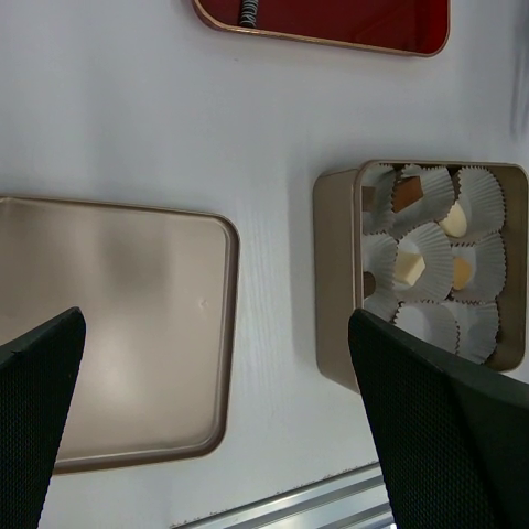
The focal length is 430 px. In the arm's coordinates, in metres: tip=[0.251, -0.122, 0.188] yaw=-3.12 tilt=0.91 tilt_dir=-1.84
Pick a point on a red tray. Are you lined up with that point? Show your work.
Red tray: pixel (390, 27)
Where the gripper would land if lowered vertically: (132, 287)
Error right in the image ~ 0.222 m
Error up in the image ~ 0.225 m
Image right, in the arm's axes = (cos(yaw), sin(yaw)) = (cos(-3.12), sin(-3.12)) = (-1.000, -0.022)
Image up, in the arm's axes = (-sin(yaw), cos(yaw)) = (0.022, -1.000)
Move = error right * image right + error up * image up = 0.222 * (-1.000, -0.022) + 0.225 * (0.022, -1.000) = (-0.217, -0.230) m
Goal = tip + move = (0.251, -0.122) + (-0.217, -0.230) = (0.034, -0.352) m
Distance to move = sqrt((-0.217)**2 + (-0.230)**2) = 0.316 m
Lined up (within 0.02 m)? 0.316 >= 0.02, so no
